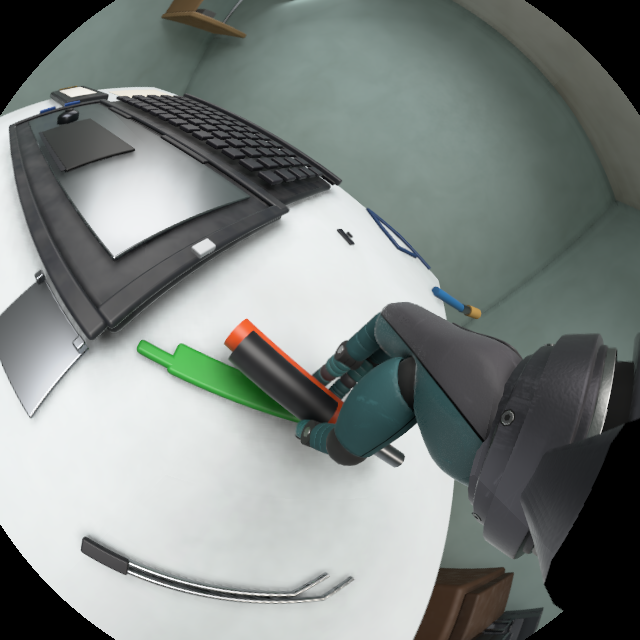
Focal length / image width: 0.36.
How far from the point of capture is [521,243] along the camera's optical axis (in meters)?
1.28

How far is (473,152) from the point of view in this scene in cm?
106.1

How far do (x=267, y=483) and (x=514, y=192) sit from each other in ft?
6.85

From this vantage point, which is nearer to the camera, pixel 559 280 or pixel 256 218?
pixel 256 218

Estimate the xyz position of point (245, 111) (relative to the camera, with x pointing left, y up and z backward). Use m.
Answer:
(0.651, 1.821, -1.332)

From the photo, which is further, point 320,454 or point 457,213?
point 457,213

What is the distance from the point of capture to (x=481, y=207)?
4.215ft

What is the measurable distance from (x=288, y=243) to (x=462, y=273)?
6.094 ft

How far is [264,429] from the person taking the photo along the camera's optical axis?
169 mm

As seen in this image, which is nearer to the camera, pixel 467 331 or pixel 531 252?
pixel 467 331

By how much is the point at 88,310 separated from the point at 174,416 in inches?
3.95

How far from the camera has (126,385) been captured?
12.0 centimetres

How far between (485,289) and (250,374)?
84.90 inches

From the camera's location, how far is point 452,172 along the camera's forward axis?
48.19 inches

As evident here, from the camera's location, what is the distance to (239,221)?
242mm

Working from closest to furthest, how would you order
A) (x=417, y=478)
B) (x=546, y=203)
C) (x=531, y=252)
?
(x=417, y=478)
(x=546, y=203)
(x=531, y=252)

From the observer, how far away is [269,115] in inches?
52.36

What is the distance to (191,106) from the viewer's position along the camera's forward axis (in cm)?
38.6

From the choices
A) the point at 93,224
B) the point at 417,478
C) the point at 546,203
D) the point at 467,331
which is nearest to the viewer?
the point at 467,331

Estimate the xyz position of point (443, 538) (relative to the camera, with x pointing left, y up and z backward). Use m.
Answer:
(-0.176, -0.311, -0.183)

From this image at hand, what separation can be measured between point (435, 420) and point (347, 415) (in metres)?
0.04

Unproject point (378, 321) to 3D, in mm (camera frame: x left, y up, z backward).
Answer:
(-32, -1, -121)

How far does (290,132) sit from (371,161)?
2.309ft
